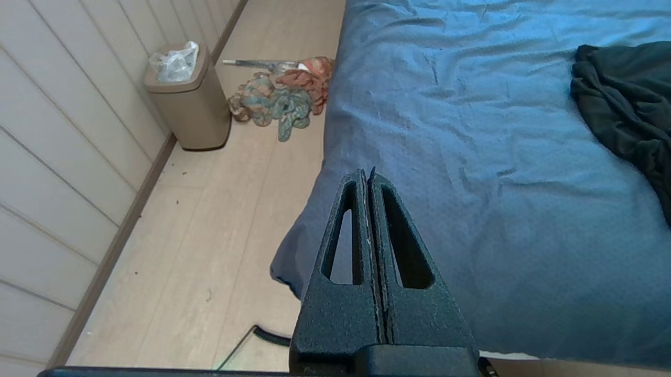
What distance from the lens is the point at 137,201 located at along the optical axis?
107.6 cm

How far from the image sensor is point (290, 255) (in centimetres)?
51.3

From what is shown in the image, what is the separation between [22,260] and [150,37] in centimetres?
72.8

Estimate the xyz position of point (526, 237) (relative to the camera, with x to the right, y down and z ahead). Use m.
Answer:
(0.216, 0.052, 0.381)

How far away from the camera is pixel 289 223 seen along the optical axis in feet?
3.443

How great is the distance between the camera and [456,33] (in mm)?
596

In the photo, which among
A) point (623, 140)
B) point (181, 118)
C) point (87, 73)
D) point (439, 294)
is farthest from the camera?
point (181, 118)

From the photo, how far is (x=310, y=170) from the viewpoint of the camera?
1160mm

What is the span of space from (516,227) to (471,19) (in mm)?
435

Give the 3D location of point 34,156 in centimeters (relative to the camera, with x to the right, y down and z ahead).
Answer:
(-67.0, -7.9, 75.4)

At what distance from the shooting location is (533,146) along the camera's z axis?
43.6cm

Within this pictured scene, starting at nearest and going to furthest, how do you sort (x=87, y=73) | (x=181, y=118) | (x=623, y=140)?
(x=623, y=140)
(x=87, y=73)
(x=181, y=118)

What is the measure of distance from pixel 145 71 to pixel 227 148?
0.347m

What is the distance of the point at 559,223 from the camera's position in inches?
14.99

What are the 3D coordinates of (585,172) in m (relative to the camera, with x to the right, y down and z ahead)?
(0.305, -0.025, 0.410)

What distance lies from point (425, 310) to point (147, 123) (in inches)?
48.51

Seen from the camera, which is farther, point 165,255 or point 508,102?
point 165,255

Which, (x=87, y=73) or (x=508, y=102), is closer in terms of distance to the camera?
(x=508, y=102)

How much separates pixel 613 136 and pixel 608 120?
1.21 inches

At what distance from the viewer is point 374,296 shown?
0.078m

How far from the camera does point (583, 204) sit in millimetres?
387

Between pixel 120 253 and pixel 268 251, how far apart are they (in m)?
0.446

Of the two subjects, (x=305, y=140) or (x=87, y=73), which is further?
(x=305, y=140)
